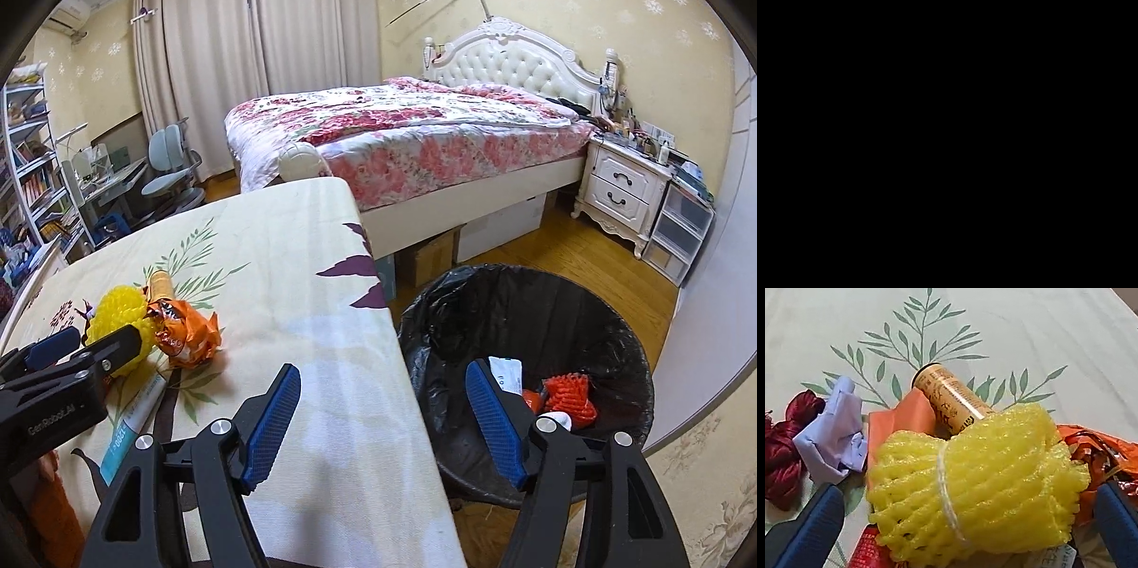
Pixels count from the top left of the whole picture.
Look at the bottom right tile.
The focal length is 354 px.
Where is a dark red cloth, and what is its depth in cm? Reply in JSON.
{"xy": [784, 453], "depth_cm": 15.0}
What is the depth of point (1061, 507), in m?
0.102
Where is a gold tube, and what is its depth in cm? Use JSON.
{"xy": [949, 405], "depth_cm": 17.5}
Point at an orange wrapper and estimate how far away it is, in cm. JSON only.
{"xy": [1118, 459], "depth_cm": 12.8}
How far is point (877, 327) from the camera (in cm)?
25.7
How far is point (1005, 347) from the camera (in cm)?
24.3
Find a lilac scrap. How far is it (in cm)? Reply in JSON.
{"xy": [835, 439], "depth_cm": 15.5}
